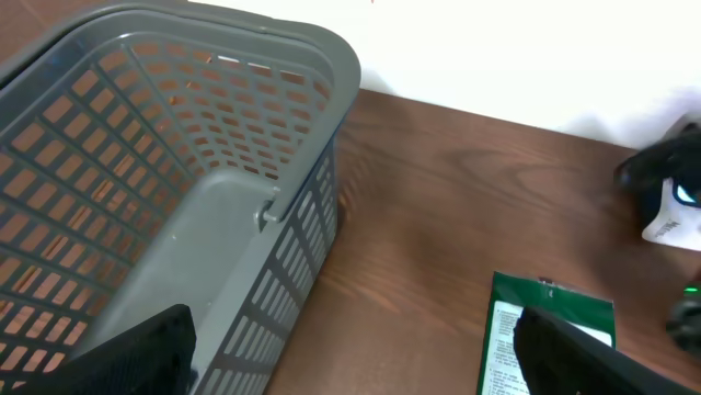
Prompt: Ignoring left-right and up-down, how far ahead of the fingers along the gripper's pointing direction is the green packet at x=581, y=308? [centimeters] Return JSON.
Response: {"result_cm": 25.6}

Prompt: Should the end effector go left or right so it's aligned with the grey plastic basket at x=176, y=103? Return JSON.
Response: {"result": "left"}

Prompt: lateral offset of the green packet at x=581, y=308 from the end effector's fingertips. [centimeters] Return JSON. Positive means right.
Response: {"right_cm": 27.7}

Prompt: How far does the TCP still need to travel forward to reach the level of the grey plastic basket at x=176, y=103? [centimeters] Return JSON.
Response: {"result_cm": 36.5}

